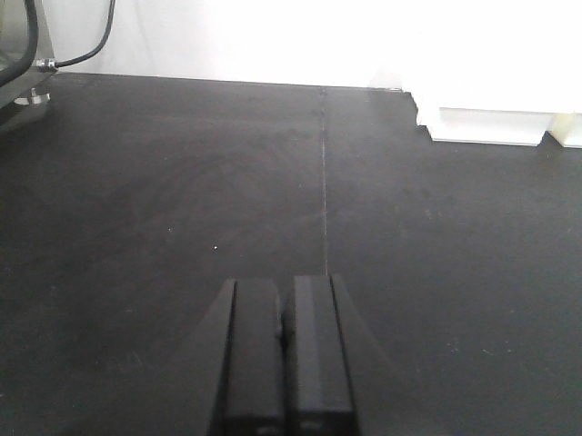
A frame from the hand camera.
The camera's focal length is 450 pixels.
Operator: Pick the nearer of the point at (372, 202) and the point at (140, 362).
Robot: Out of the point at (372, 202) and the point at (140, 362), closest to the camera is the point at (140, 362).
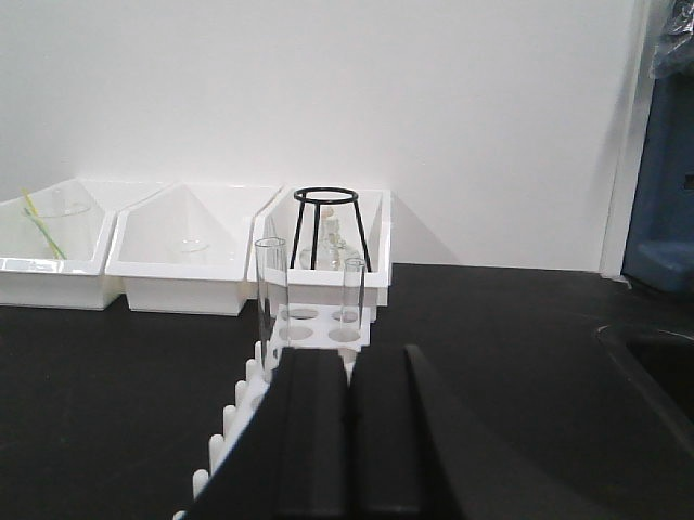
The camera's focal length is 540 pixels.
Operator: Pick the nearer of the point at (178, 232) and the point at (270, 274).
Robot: Out of the point at (178, 232) and the point at (270, 274), closest to the camera is the point at (270, 274).
